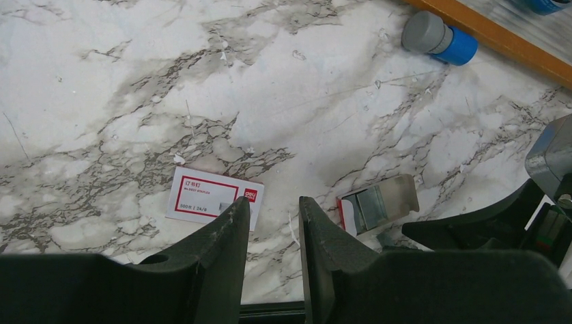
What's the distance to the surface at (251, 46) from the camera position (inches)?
Its depth is about 9 in.
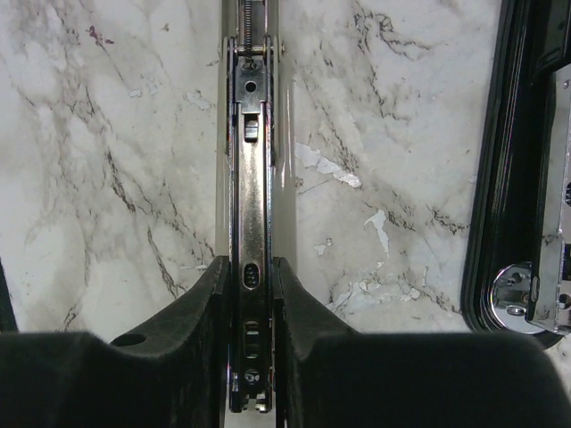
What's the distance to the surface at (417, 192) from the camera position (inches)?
Its depth is about 7 in.
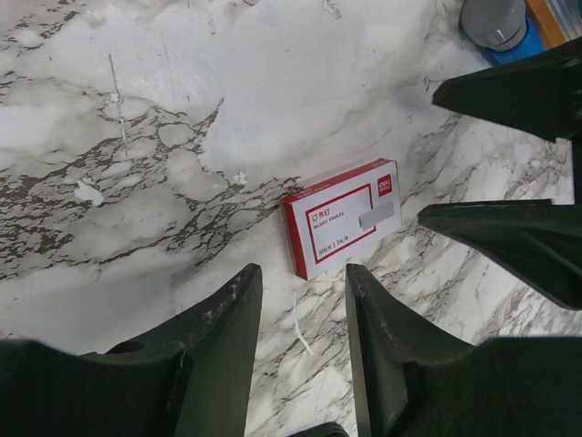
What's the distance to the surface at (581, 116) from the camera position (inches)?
Its depth is about 7 in.
